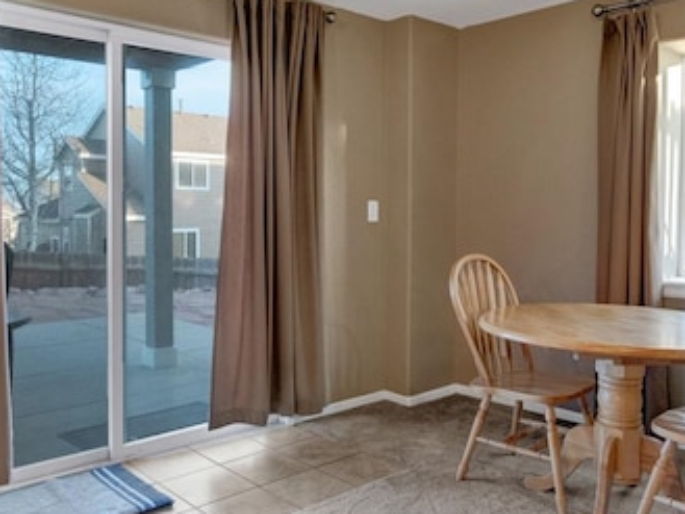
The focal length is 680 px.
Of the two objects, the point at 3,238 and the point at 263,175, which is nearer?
the point at 3,238

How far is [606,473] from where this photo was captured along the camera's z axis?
2470 mm

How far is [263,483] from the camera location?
304 centimetres

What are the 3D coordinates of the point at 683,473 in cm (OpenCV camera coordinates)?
(152, 96, 296)

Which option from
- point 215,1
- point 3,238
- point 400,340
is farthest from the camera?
point 400,340

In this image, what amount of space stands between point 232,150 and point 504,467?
199cm

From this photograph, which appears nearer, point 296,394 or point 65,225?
point 65,225

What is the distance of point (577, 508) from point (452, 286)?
1037 mm

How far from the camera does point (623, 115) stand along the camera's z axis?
333 centimetres

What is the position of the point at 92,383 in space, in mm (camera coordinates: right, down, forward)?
(-1139, 578, 3253)

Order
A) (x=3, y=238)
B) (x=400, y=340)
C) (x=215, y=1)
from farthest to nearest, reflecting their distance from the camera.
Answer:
(x=400, y=340)
(x=215, y=1)
(x=3, y=238)

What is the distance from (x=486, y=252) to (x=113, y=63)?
2.38m

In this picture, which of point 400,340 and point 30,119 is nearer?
point 30,119

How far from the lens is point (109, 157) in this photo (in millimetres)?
3162

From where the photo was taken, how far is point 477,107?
4.22 m

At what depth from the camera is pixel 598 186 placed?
353 centimetres

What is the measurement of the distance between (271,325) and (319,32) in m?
1.61

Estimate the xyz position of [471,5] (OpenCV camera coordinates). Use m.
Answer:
(0.76, -1.46, 3.83)

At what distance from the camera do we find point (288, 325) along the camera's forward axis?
357 centimetres

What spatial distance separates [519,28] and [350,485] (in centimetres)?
275

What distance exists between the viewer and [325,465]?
3230 millimetres

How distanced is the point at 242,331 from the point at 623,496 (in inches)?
74.2

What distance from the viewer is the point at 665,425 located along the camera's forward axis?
7.67 ft
